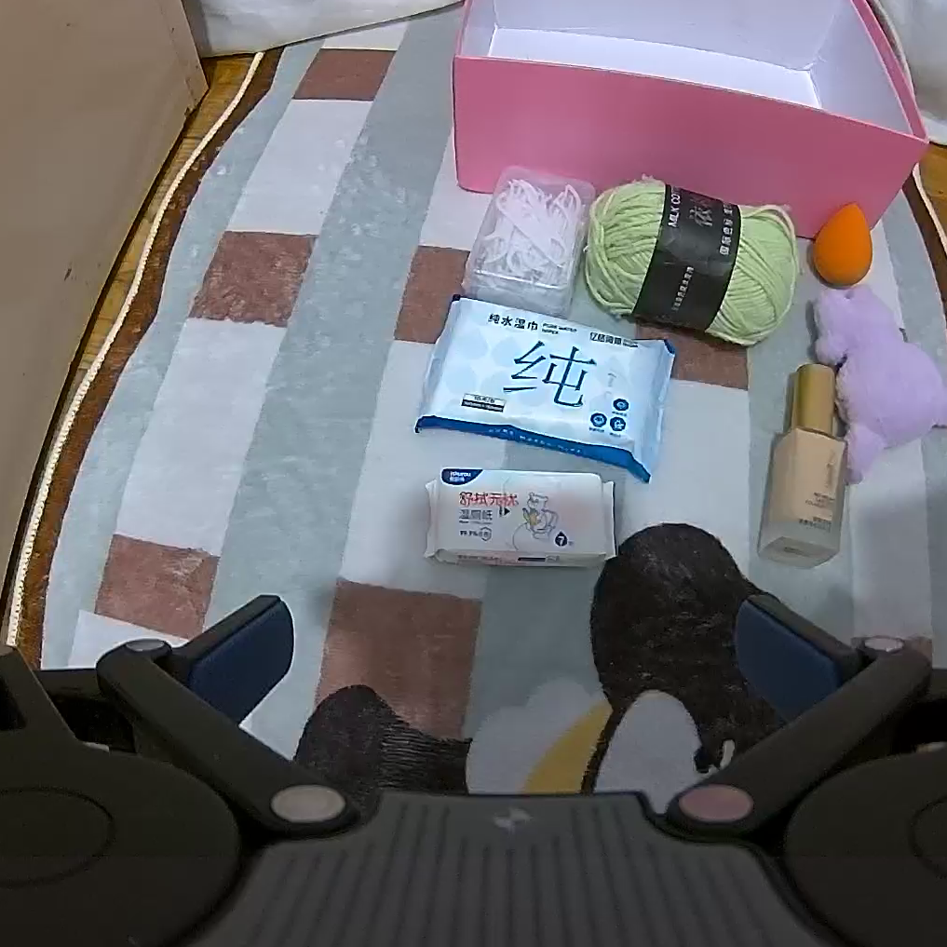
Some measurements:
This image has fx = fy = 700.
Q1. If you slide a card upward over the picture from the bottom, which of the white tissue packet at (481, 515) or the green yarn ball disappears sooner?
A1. the white tissue packet

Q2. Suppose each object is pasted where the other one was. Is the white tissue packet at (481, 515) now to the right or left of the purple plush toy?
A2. right

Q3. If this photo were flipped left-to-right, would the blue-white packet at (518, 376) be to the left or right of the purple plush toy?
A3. right

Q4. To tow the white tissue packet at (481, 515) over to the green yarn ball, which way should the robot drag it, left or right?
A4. right

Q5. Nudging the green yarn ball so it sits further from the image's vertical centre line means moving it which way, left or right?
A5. right

